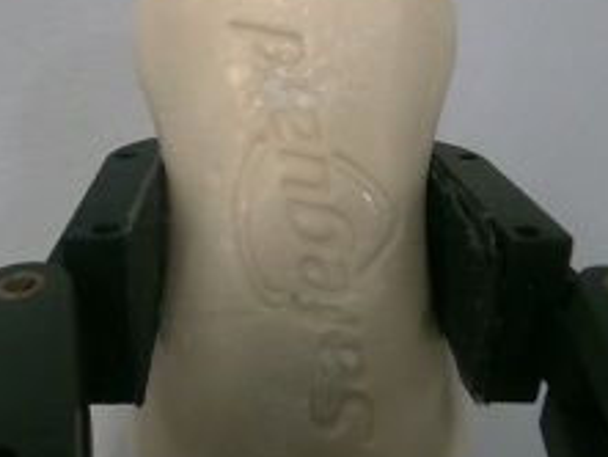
What distance separates pixel (491, 139) from the camera (cm)? Use a full sentence.

The distance from the camera to pixel (491, 139) comes out to 14.2 centimetres.

From the camera, how far is pixel (584, 133) (cm)? Use a full sentence.

The camera depth at pixel (584, 133) is 14.4 centimetres.

Depth estimate for pixel (37, 392), please. Answer in cm. Use a full sentence.

Pixel (37, 392) lies at roughly 5.5 centimetres from the camera.

Tell me how far into the scene pixel (471, 419) sits, measured from the camera. Answer in cm. Use a full sentence.

In this image, the depth of pixel (471, 419) is roughly 13.8 centimetres.

depth of pixel (15, 117)
Answer in cm. Use a full sentence.

The depth of pixel (15, 117) is 12.9 centimetres.

How far apart, point to point, are pixel (471, 419) and pixel (584, 133) (cm)? Use a full sentence.

The Euclidean distance from pixel (471, 419) to pixel (584, 133) measures 7.1 centimetres.

What's the distance from my viewpoint to pixel (125, 59) (cm)? Use a full sentence.

Looking through the camera, pixel (125, 59) is about 13.3 centimetres away.

Under 20 centimetres from the camera, pixel (64, 180)? (Y/N)

Y.

